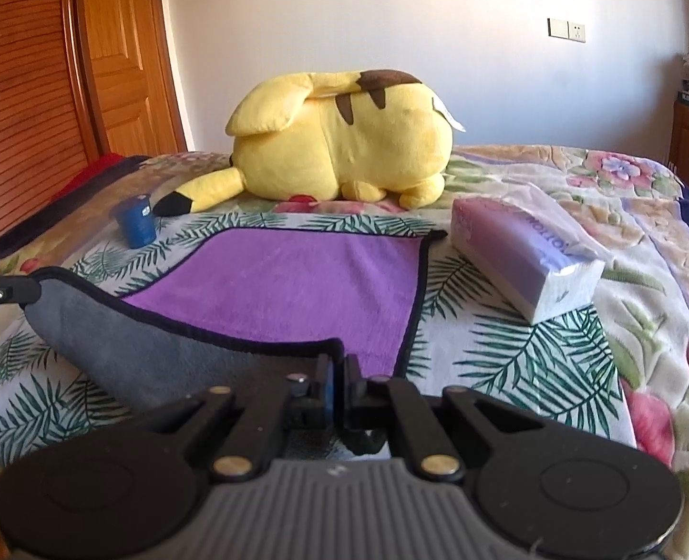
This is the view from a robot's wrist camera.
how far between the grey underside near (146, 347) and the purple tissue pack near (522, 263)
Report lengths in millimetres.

271 millimeters

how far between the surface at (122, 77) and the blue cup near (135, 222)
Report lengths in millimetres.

1337 millimeters

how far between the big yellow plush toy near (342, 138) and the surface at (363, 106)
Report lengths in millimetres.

61 millimeters

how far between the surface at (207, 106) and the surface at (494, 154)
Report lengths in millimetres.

1520 millimeters

